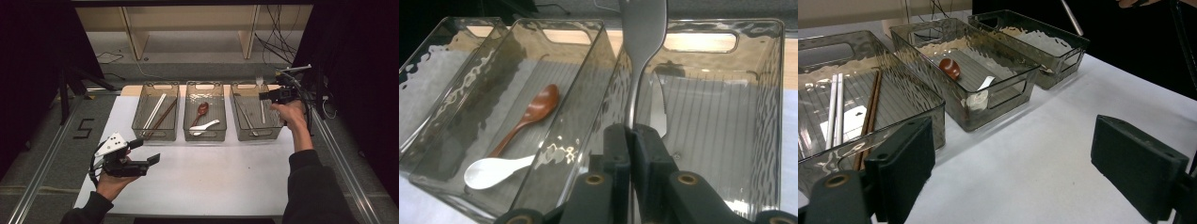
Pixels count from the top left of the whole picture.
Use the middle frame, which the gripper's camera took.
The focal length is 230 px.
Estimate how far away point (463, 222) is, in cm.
30.2
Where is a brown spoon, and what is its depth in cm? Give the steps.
Pixel: (535, 111)
Edges: (491, 156), (557, 90)
Size in the image = sqrt((557 - 491)^2 + (156 - 90)^2) = 93 px
Actual size ≈ 13.4 cm
Depth = focal length * actual size / size in the image = 230 * 13.4 / 93 = 33.1 cm
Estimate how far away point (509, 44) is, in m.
0.36
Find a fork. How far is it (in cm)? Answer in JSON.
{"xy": [641, 32], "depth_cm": 8.6}
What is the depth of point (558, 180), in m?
0.27
